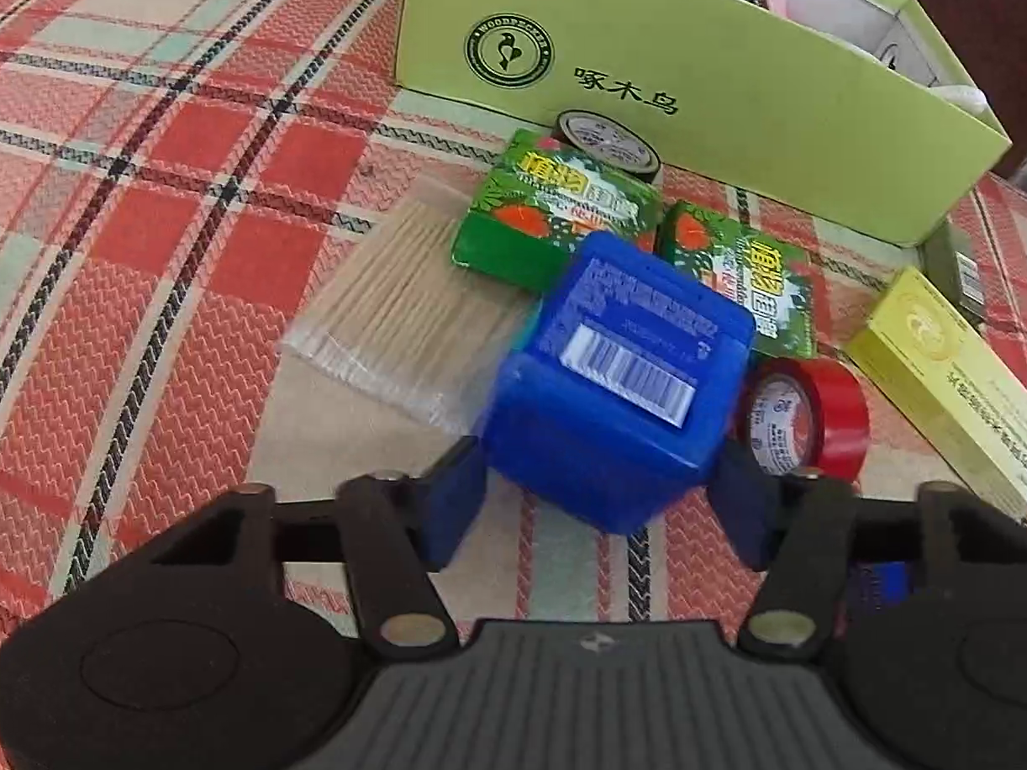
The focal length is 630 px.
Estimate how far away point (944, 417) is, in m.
0.228
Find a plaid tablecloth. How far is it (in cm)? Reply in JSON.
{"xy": [141, 164], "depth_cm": 18.4}
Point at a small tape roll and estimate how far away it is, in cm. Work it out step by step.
Pixel: (609, 139)
Opposite edges: (559, 115), (660, 170)
Size in the image = √((660 - 559)² + (170 - 115)²) = 115 px
True size ≈ 4.6 cm
Distance = focal length × true size / size in the image = 630 × 4.6 / 115 = 25.2 cm
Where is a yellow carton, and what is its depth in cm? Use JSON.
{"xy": [953, 383], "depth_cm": 23.7}
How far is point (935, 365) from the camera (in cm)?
23.9
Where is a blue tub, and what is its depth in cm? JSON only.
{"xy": [616, 383], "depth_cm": 13.3}
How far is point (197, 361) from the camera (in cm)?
15.6
